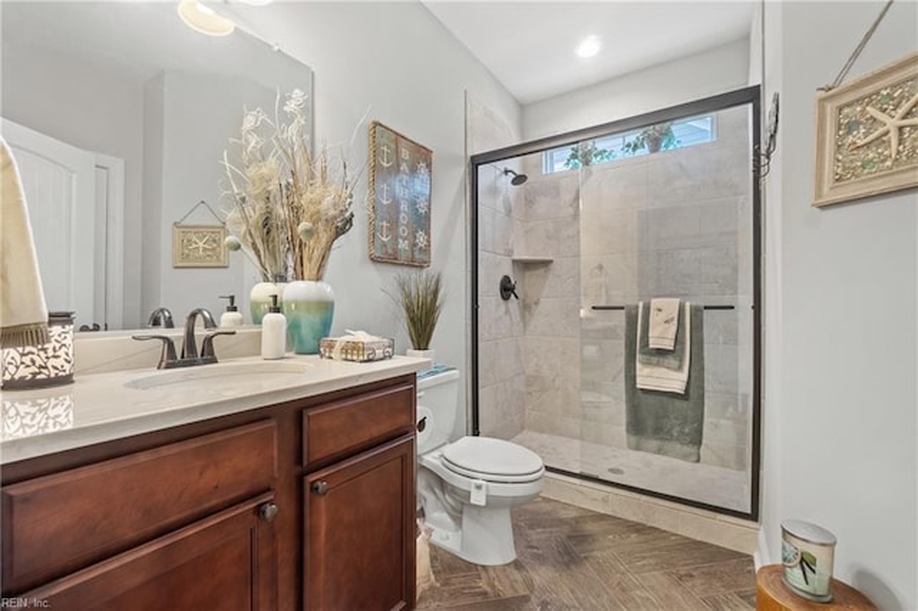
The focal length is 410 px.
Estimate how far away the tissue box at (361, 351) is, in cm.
125.1
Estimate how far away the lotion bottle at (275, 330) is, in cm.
127.4
